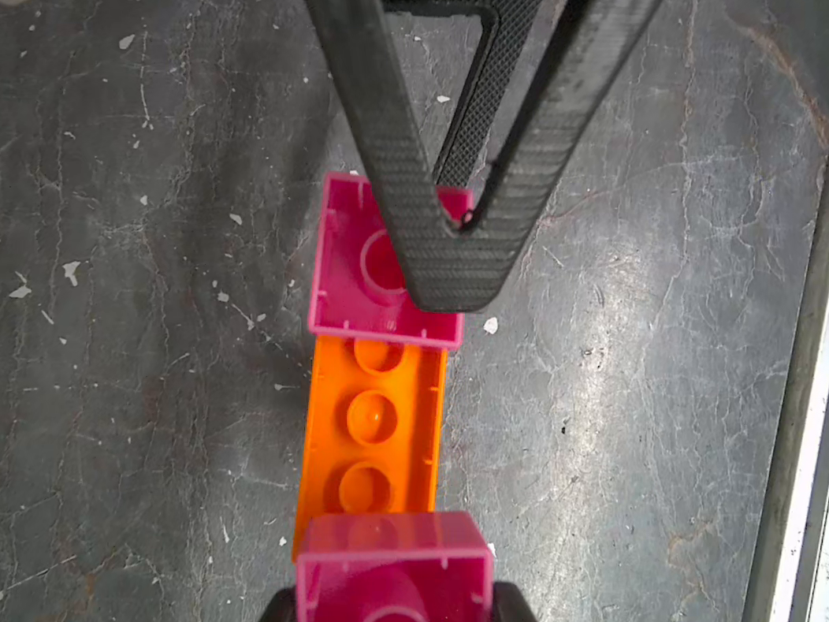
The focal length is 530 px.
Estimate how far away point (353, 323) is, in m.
0.106
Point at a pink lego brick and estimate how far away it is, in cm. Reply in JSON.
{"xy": [394, 576], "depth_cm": 8.0}
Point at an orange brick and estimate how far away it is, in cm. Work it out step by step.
Pixel: (378, 382)
Opposite edges: (305, 446), (436, 460)
Size in the image = sqrt((436 - 305)**2 + (460 - 446)**2) = 132 px
Actual size ~ 2.7 cm
Distance = focal length * actual size / size in the image = 530 * 2.7 / 132 = 10.8 cm
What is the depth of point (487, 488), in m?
0.248
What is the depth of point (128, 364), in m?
0.245
